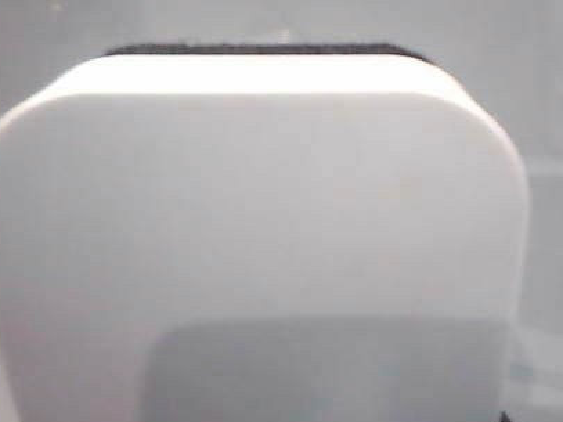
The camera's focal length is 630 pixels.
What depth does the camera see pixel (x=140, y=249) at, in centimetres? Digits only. 6.9
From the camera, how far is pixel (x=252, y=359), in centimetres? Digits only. 7.5
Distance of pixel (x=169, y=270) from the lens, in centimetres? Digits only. 7.0
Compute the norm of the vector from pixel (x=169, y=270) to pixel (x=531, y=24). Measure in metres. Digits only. 0.267
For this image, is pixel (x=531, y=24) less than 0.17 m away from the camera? No
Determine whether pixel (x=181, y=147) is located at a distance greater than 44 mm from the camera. Yes
